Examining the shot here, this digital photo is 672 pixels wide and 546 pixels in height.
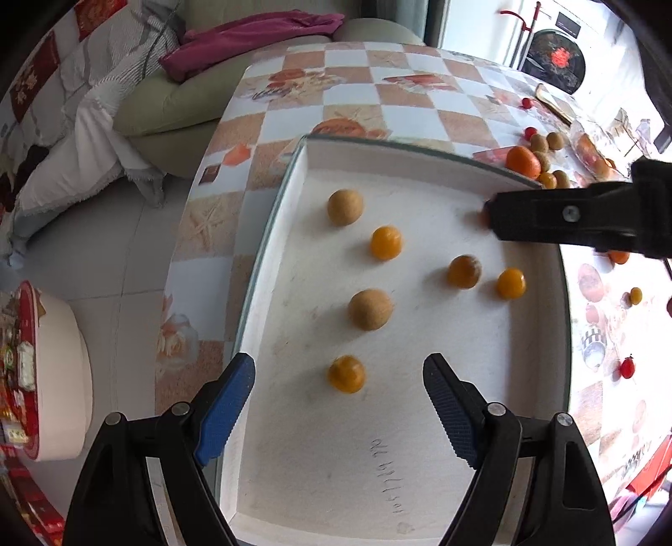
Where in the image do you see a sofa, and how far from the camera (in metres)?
(176, 105), 0.483 metres

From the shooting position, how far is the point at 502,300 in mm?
160

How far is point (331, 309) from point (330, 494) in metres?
0.12

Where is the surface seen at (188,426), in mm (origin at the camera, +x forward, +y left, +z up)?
(65, 48, -45)

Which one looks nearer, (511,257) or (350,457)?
(350,457)

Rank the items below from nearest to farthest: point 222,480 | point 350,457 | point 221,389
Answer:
point 221,389 < point 222,480 < point 350,457

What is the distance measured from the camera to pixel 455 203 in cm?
18.8

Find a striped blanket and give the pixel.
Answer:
(105, 75)

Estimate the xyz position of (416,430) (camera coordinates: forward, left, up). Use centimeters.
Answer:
(13.5, -4.7, -8.7)

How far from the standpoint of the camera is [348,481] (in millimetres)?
126

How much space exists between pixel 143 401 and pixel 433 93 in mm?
1112

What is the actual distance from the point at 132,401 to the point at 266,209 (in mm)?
951

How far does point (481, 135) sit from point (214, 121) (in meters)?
0.70

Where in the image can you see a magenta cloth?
(251, 38)

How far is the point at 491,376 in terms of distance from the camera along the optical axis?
0.470ft

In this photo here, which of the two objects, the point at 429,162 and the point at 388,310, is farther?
the point at 429,162

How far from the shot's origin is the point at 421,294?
16.3cm

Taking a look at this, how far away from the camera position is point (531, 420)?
0.06m

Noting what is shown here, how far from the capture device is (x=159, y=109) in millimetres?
475

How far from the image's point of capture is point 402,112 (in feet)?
0.77

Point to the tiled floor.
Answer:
[105, 251]
